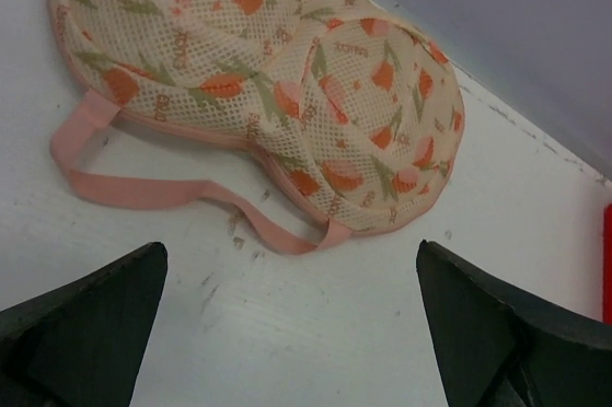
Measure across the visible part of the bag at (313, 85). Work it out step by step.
Physical span ≈ 26.7 cm
Edge pixels: (83, 85), (458, 85)
Span in pixels = 458 - 83 = 375 px
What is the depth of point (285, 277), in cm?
28.7
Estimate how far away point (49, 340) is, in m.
0.08
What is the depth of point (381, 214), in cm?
30.7
